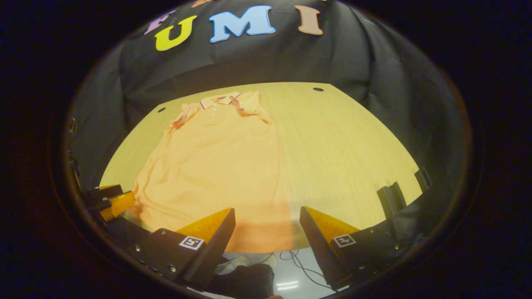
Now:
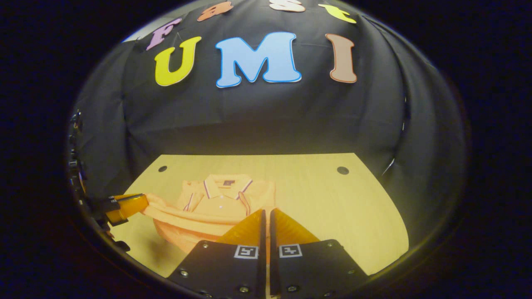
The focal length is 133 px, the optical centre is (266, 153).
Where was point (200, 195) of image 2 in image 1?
[197, 108]
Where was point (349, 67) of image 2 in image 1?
[315, 25]
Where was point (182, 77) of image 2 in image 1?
[182, 40]
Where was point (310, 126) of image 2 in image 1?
[286, 61]
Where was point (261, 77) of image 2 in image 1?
[245, 32]
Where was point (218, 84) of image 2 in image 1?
[211, 40]
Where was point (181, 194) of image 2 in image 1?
[180, 114]
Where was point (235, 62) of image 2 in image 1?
[225, 26]
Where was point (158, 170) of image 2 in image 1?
[158, 111]
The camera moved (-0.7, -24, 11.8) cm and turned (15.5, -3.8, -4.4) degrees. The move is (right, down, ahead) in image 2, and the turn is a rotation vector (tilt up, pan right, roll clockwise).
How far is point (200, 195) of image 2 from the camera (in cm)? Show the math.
Same point in image 1: (197, 108)
Lens distortion: too large to triangulate
Depth ~ 37.7 cm
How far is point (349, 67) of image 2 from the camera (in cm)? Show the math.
Same point in image 1: (315, 25)
Lens distortion: too large to triangulate
Depth ~ 35.6 cm
